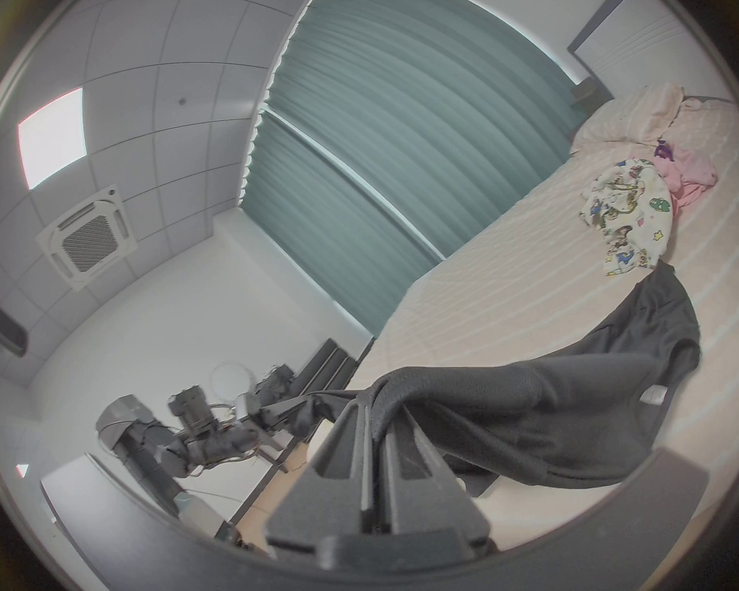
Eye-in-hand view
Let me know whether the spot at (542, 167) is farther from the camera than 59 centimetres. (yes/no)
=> yes
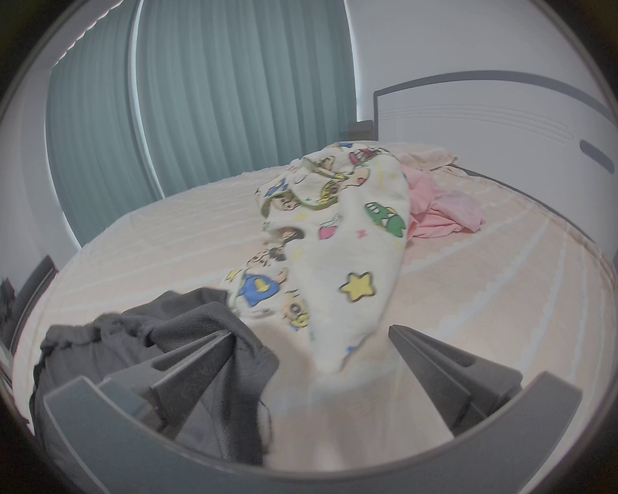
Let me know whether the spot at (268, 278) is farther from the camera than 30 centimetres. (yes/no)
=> no
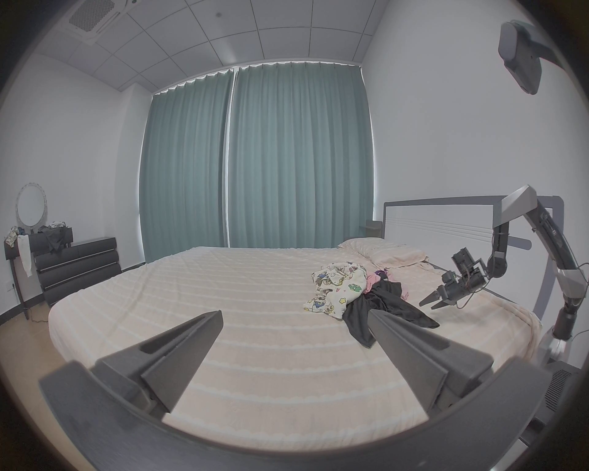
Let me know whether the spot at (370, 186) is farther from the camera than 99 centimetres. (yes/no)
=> yes
